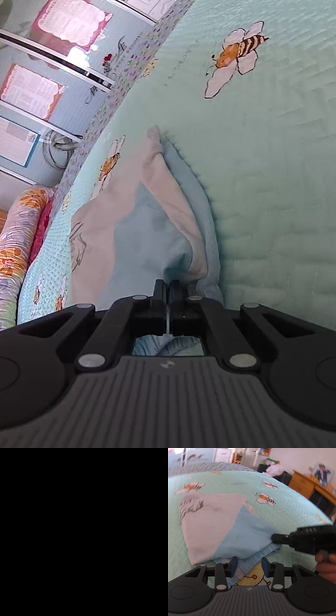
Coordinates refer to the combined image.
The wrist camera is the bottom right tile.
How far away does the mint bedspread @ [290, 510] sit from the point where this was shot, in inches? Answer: 17.0 in, roughly.
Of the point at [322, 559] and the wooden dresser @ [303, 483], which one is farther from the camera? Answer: Farther: the wooden dresser @ [303, 483]
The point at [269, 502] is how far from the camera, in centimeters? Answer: Looks like 42.4 cm.
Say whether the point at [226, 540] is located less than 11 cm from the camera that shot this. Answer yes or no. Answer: no
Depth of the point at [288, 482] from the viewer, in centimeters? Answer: Roughly 138.4 cm from the viewpoint.
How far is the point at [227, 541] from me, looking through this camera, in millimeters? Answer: 179 mm from the camera.
